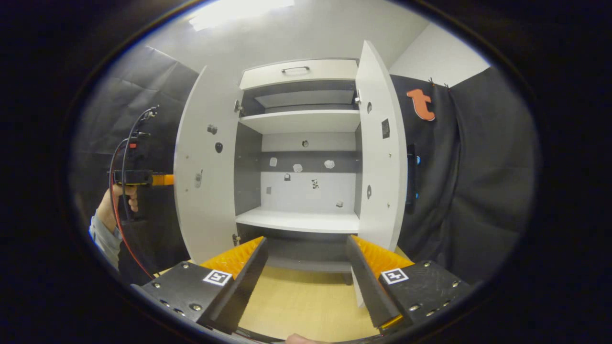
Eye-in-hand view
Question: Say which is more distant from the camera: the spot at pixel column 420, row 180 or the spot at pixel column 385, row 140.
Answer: spot at pixel column 420, row 180

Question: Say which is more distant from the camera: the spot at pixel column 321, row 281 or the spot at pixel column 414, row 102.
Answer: spot at pixel column 414, row 102

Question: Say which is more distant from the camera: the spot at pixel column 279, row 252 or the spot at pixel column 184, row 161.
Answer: spot at pixel column 279, row 252

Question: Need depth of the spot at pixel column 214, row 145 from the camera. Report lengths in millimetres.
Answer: 405

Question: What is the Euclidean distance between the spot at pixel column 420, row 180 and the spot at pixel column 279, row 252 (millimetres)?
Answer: 869

